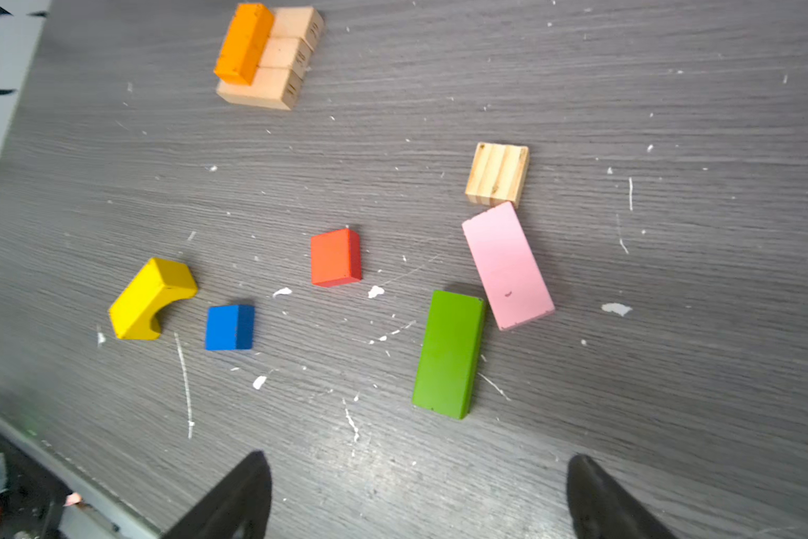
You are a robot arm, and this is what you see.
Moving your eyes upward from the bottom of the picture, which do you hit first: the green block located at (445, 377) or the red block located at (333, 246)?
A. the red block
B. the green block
B
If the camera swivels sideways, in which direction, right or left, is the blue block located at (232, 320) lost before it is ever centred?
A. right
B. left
A
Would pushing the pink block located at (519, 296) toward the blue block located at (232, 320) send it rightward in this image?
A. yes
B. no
B
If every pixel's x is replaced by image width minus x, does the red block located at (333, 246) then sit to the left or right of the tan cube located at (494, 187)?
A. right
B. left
A
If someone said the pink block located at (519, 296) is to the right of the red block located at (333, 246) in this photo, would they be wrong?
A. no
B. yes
A
